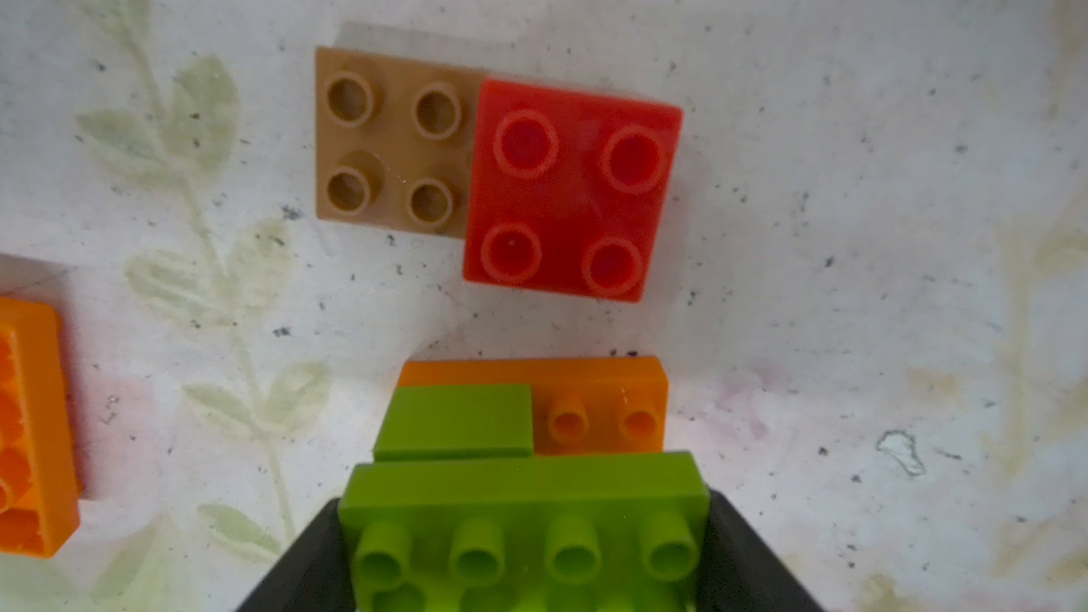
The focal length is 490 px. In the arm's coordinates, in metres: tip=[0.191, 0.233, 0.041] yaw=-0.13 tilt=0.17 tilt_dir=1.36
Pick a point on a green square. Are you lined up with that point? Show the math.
Green square: pixel (440, 421)
Where the gripper would land: (521, 522)
Error right in the image ≈ -0.017 m
Error up in the image ≈ 0.013 m
Image right, in the arm's axes = (cos(yaw), sin(yaw)) = (cos(-0.13), sin(-0.13)) = (0.992, -0.130)
Image up, in the arm's axes = (-sin(yaw), cos(yaw)) = (0.130, 0.992)
Move = error right × image right + error up × image up = -0.017 × (0.992, -0.130) + 0.013 × (0.130, 0.992) = (-0.015, 0.015) m
New position = tip + move = (0.191, 0.233) + (-0.015, 0.015) = (0.176, 0.248) m
Distance to move = √((-0.015)² + 0.015²) = 0.021 m
Lined up (within 0.02 m)? 0.021 ≥ 0.02, so no
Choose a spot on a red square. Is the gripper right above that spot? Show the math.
Red square: pixel (576, 152)
Where the gripper would land: (521, 522)
Error right in the image ≈ 0.007 m
Error up in the image ≈ 0.067 m
Image right, in the arm's axes = (cos(yaw), sin(yaw)) = (cos(-0.13), sin(-0.13)) = (0.992, -0.130)
Image up, in the arm's axes = (-sin(yaw), cos(yaw)) = (0.130, 0.992)
Move = error right × image right + error up × image up = 0.007 × (0.992, -0.130) + 0.067 × (0.130, 0.992) = (0.016, 0.066) m
New position = tip + move = (0.191, 0.233) + (0.016, 0.066) = (0.207, 0.299) m
Distance to move = √(0.016² + 0.066²) = 0.068 m
Lined up (within 0.02 m)? 0.068 ≥ 0.02, so no
